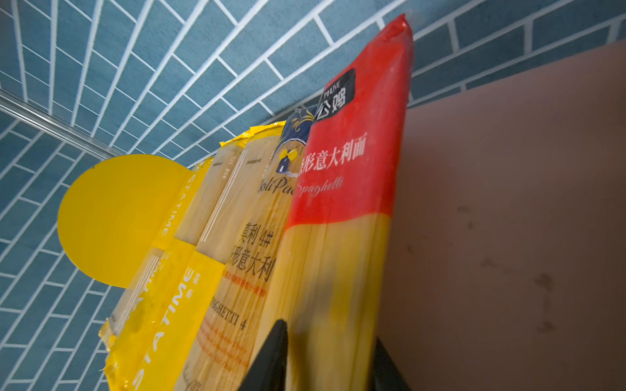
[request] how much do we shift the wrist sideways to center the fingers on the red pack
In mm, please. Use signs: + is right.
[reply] 10
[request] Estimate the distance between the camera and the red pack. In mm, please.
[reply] 93
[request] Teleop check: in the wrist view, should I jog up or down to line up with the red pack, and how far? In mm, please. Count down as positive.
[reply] -45
